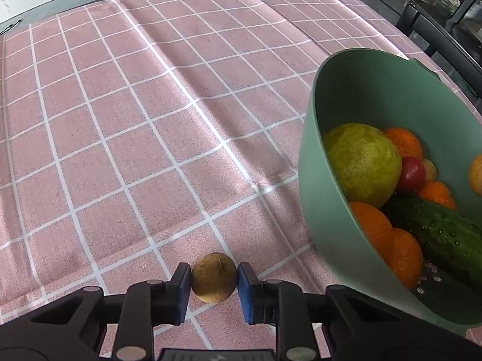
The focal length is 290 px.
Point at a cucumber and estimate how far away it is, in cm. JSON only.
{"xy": [449, 249], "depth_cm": 13.0}
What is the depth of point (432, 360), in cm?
4.7
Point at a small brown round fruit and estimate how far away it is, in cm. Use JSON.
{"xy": [214, 272], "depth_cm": 14.3}
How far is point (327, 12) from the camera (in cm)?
34.9
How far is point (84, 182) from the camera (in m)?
0.186
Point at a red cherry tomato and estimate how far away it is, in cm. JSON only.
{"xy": [412, 169], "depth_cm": 16.8}
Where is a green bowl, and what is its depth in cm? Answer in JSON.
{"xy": [382, 90], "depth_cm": 19.7}
